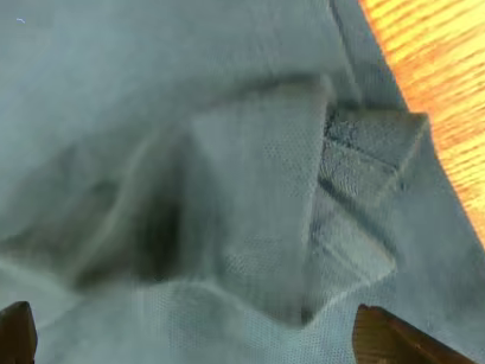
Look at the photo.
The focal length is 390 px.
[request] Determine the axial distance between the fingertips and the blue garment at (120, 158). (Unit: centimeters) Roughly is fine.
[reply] 6 cm
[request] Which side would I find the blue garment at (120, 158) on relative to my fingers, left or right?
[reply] left
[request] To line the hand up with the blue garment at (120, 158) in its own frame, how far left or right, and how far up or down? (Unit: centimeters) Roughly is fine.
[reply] 3 cm to the left; 2 cm up
